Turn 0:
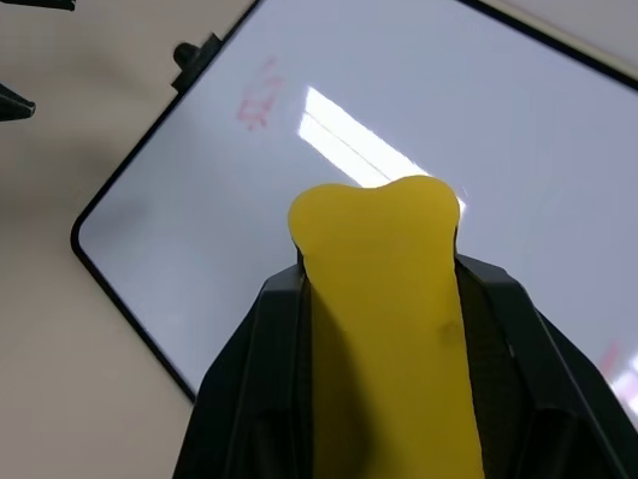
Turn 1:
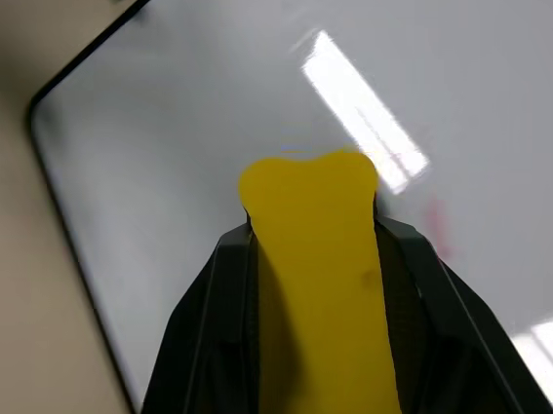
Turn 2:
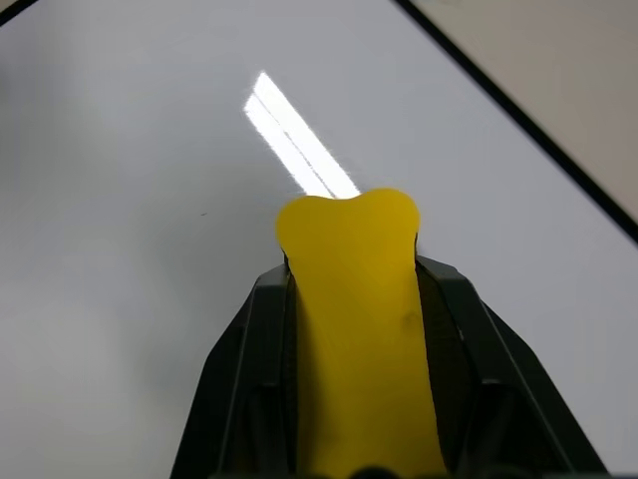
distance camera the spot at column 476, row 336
The depth is 6.5 centimetres.

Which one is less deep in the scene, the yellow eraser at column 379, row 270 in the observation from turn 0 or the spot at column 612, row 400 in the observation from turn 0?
The spot at column 612, row 400 in the observation from turn 0, it seems.

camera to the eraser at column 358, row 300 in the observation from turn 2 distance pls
About 8.8 centimetres.

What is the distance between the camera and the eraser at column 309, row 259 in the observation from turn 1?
Close to 8.9 centimetres.

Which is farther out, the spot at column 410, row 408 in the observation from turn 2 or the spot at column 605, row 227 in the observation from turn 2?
My answer is the spot at column 605, row 227 in the observation from turn 2.

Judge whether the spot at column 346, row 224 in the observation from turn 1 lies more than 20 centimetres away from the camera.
no

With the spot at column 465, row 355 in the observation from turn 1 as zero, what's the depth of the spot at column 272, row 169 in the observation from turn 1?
About 3.6 centimetres.

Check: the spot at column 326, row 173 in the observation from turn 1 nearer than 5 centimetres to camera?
no

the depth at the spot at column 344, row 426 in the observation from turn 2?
That's 7.8 centimetres.

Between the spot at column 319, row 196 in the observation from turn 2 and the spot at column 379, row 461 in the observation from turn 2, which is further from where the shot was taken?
The farther one is the spot at column 319, row 196 in the observation from turn 2.

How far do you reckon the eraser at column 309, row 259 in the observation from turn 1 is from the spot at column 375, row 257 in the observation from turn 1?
Estimated: 1.5 centimetres.

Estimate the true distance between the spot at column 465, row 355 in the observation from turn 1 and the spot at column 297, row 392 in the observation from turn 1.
About 3.5 centimetres.

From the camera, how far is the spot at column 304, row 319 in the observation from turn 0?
It's about 8.2 centimetres away.

